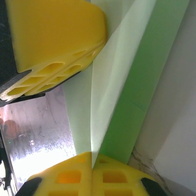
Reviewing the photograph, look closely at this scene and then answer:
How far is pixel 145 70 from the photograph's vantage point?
72 mm

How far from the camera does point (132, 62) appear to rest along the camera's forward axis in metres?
0.072

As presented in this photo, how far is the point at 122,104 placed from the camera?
78 mm

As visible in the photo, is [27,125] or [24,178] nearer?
[27,125]

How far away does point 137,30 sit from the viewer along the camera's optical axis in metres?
0.067

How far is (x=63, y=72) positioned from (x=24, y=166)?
22.7 centimetres

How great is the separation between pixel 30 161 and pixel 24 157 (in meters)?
0.036

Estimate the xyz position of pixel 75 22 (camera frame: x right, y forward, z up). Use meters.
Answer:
(-0.009, 0.063, 0.030)

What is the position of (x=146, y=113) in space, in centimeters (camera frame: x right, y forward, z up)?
(2.2, 7.3, -0.7)

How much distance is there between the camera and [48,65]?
0.071 metres

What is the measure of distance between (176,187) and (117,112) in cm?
3.9

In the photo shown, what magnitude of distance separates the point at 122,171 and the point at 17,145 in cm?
26.4

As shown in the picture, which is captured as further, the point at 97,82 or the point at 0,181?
the point at 0,181

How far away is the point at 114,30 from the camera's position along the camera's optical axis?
0.072 m

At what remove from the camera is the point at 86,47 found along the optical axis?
2.66 inches

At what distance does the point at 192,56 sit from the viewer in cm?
5.7

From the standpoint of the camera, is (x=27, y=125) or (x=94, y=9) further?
(x=27, y=125)
